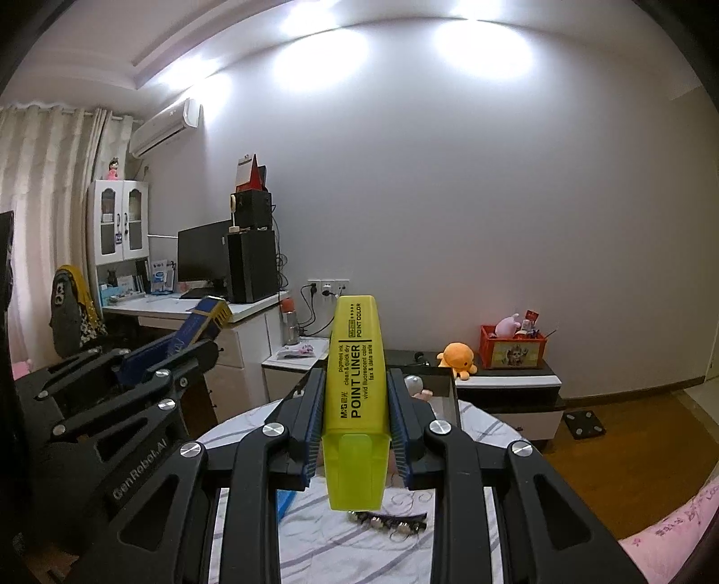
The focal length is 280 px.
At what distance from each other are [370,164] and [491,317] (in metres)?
1.032

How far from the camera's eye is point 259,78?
1334 mm

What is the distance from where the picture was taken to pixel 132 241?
1.732 m

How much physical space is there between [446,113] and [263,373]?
1667 mm

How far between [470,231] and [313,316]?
979 mm

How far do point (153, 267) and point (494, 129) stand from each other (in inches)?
103.65

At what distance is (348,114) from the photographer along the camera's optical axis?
127.7 centimetres

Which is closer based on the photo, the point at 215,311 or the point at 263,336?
the point at 215,311

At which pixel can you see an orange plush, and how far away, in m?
(459, 357), 1.149 m

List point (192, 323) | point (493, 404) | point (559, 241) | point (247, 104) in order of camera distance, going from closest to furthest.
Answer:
1. point (192, 323)
2. point (493, 404)
3. point (559, 241)
4. point (247, 104)

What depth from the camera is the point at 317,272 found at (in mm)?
1538

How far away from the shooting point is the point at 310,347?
4.583ft

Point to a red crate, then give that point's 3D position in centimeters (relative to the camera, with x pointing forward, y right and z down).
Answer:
(512, 351), at (114.9, 75.3, 20.3)

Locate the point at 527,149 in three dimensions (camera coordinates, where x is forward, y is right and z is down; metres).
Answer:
(1.080, 0.923, -0.841)

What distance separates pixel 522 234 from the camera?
1.204 meters

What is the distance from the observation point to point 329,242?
4.847ft

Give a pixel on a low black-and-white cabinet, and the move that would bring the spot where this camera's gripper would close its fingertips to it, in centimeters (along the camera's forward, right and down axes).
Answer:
(508, 382), offset (92.4, 67.9, 29.0)

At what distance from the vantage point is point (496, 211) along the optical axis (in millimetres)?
1216

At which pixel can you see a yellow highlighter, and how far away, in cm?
[355,395], 10.1 cm

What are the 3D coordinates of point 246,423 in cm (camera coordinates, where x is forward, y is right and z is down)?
(42.7, -18.6, 20.0)

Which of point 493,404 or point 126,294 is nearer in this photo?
point 493,404
